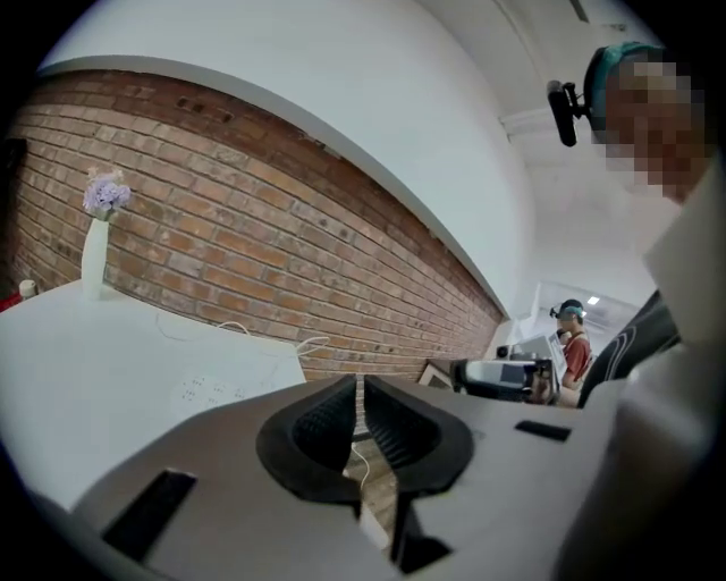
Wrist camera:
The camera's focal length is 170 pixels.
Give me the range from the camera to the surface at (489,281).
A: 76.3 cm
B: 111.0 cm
B
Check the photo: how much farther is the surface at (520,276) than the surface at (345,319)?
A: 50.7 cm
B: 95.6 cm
B
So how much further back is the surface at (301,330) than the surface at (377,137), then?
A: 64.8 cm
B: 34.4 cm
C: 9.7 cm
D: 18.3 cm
D
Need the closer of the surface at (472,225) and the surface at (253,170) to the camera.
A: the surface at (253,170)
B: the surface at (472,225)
A
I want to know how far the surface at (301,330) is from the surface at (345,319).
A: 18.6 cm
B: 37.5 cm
A
